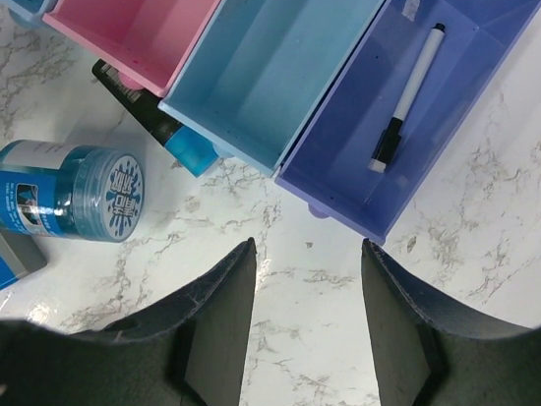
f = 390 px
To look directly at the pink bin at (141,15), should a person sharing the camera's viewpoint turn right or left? left
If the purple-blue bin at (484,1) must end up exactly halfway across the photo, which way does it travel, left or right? left
